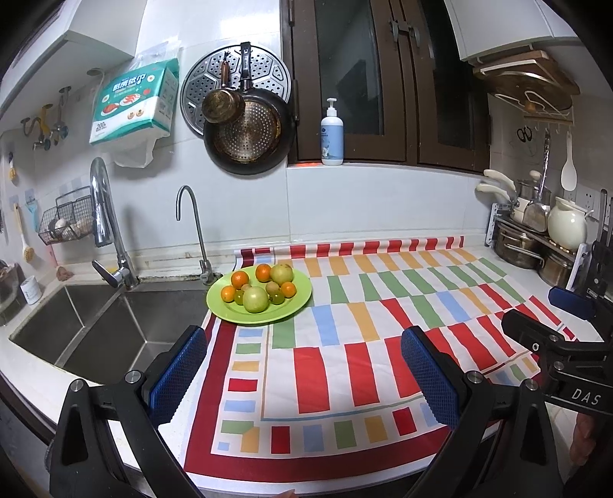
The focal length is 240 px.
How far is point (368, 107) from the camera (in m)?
0.574
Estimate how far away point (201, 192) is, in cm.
57.6
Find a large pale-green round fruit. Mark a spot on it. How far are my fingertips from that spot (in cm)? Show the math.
Where the fingertips would meet: at (303, 321), depth ≈ 13.1 cm
Large pale-green round fruit: at (254, 298), depth ≈ 42.1 cm
Forward = object depth - fingertip depth = 42.1 - 13.1 = 29.0 cm
Right of the fingertips ≈ -9.1 cm
Down from the fingertips ≈ 3.5 cm
Total distance = √(forward² + right² + down²) = √(29.0² + (-9.1)² + 3.5²) = 30.6 cm
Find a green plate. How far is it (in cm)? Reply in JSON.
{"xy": [230, 312], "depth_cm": 41.9}
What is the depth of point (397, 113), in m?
0.575
